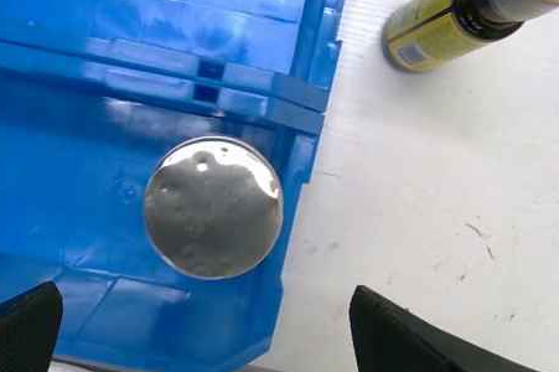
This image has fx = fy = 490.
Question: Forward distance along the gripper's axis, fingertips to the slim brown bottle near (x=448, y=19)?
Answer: 6 in.

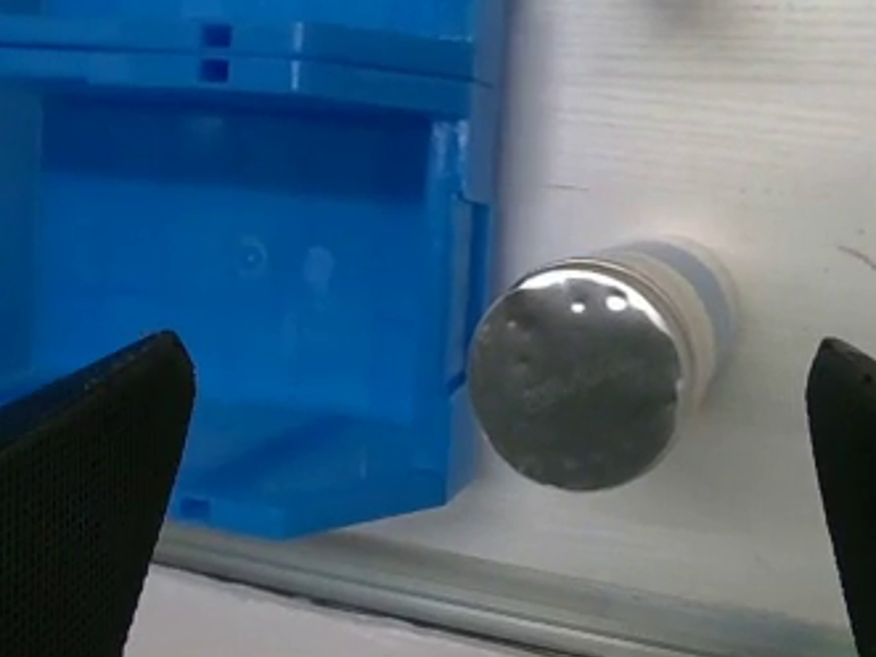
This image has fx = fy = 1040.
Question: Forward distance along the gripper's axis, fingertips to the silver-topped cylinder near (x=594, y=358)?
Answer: 2 in.

